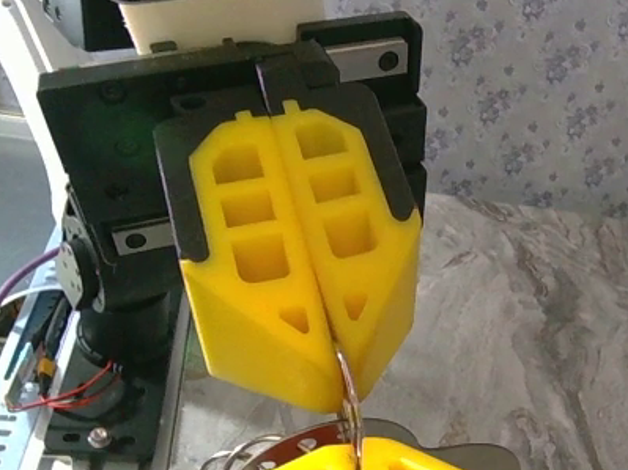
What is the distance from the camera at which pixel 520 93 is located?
703 mm

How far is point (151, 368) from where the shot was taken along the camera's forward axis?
1.493 feet

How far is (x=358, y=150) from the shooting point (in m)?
0.137

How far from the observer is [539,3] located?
63.7 cm

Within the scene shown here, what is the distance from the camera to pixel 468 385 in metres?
0.508

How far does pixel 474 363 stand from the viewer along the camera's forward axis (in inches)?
20.77

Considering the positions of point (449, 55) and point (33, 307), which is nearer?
point (33, 307)

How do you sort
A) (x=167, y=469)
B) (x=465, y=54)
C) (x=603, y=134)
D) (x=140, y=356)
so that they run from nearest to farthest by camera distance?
(x=167, y=469) < (x=140, y=356) < (x=465, y=54) < (x=603, y=134)

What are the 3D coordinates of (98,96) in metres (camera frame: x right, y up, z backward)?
(-0.051, 0.033, -0.149)

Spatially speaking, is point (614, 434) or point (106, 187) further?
point (614, 434)

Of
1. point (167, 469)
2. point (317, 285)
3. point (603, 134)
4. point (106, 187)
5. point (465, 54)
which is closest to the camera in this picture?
point (317, 285)

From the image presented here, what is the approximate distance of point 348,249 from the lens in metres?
0.131

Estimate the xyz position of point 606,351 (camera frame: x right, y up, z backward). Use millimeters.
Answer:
(280, -111, -568)

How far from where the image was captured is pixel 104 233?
17.7 cm

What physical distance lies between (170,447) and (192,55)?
0.335 metres

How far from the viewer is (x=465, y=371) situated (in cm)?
51.9

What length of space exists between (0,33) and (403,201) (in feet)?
1.333

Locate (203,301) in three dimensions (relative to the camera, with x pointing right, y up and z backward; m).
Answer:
(-0.021, -0.013, -0.120)

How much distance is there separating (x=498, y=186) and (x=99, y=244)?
2.241 ft

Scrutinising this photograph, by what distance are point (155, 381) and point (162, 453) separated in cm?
5.4

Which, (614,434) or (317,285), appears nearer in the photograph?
(317,285)

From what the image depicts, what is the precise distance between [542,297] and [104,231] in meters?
0.526

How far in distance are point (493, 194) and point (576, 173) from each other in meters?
0.110
